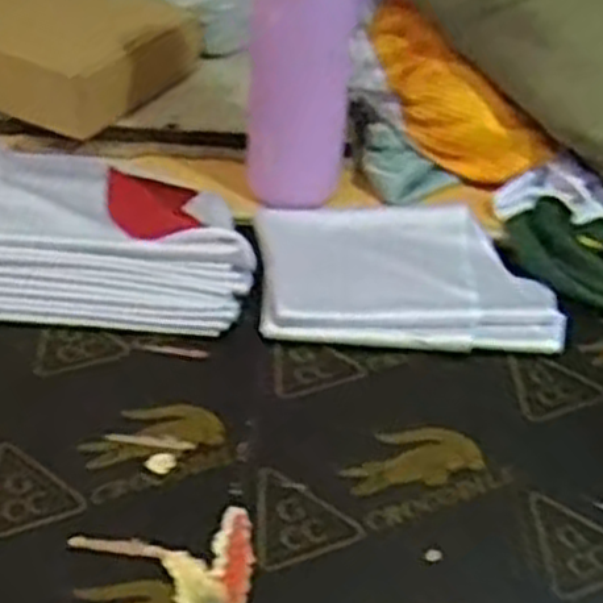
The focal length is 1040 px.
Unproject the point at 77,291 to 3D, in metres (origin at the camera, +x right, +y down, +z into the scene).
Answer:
(-0.191, -0.008, 0.871)

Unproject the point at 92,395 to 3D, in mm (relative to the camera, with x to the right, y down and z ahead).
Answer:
(-164, 74, 806)

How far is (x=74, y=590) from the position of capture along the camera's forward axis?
671mm

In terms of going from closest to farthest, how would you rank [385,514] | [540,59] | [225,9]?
[385,514] → [540,59] → [225,9]

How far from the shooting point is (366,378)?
85.2 cm

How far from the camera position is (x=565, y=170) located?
1015 millimetres

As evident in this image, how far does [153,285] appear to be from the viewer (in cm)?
87.3

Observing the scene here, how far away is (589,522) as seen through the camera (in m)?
0.76

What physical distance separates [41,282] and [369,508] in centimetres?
34.1

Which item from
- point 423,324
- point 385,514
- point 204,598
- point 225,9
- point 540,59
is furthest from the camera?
point 225,9

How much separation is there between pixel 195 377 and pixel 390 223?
0.825 ft

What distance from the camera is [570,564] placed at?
2.371 feet

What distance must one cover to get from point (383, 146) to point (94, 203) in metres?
0.30

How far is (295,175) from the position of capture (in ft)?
3.26

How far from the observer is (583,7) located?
0.94 meters

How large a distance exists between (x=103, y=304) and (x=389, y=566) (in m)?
0.33

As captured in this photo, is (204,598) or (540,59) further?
(540,59)

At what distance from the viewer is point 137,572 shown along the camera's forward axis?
0.69 metres

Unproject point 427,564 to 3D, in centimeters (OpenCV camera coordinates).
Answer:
(8.6, 18.0, 71.2)

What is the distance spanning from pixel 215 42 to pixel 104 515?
1.910 ft

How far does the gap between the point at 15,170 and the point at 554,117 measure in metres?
0.52

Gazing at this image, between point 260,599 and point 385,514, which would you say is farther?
point 385,514

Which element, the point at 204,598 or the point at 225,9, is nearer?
the point at 204,598
